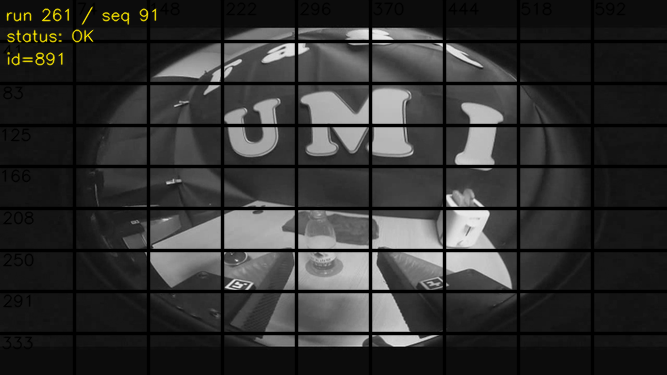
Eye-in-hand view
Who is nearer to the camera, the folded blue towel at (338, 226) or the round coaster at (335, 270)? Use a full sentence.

Comparing how far the folded blue towel at (338, 226) and the round coaster at (335, 270) are from the camera, the nearer is the round coaster.

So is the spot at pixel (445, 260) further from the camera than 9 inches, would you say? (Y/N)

Y

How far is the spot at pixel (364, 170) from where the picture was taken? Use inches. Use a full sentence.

From where the picture was taken, the spot at pixel (364, 170) is about 22.3 inches away.

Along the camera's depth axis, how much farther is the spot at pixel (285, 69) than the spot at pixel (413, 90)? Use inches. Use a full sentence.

How much farther the spot at pixel (285, 69) is than the spot at pixel (413, 90) from the camera: 2.3 inches.

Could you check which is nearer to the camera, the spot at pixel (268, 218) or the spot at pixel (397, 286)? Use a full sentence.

The nearer to the camera, of the spot at pixel (268, 218) and the spot at pixel (397, 286), is the spot at pixel (397, 286).

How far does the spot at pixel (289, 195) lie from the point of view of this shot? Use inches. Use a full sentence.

From the viewpoint of this photo, the spot at pixel (289, 195) is 28.6 inches away.

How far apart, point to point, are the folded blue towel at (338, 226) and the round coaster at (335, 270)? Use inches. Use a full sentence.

In the real scene, the folded blue towel at (338, 226) and the round coaster at (335, 270) are separated by 7.8 inches, point to point.

